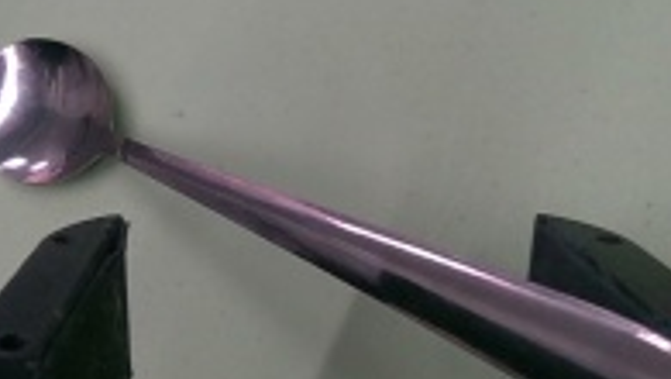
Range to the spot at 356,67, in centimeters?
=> Approximately 15.2 cm.
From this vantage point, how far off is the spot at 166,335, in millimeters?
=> Approximately 153 mm.
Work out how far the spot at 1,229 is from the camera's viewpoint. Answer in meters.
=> Approximately 0.185 m.
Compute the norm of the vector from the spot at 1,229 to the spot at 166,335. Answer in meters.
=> Approximately 0.064 m.
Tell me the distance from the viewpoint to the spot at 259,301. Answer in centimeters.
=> Approximately 14.6 cm.
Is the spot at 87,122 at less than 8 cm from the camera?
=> No.
